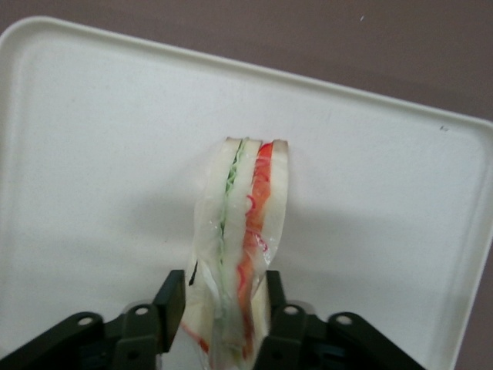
Prompt: For the fingers to point straight at the tray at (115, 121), how much horizontal and vertical travel is needed? Reply in plain English.
Response: To aim the arm at the tray, jog it 8.3 cm to the left and 9.1 cm up.

